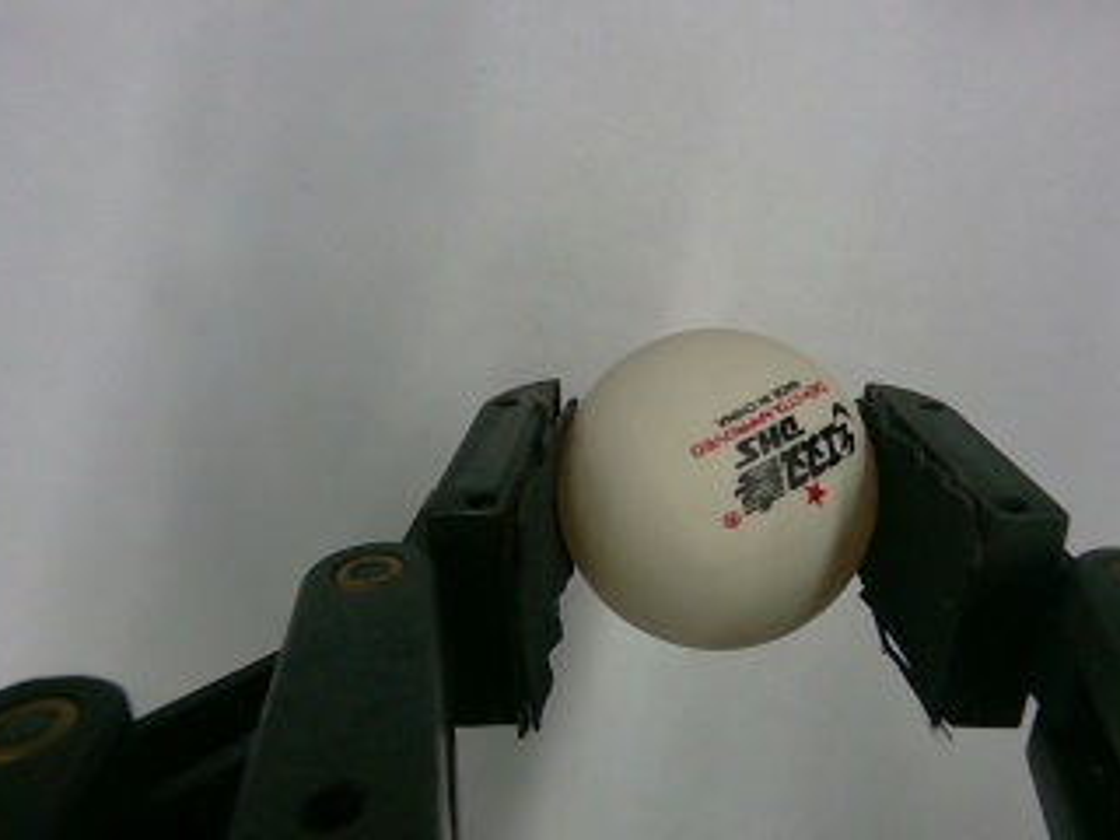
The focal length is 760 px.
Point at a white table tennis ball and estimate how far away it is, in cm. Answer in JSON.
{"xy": [715, 484], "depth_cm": 7.0}
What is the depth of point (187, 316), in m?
0.18
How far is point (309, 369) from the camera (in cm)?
17.9
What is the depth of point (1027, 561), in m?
0.06
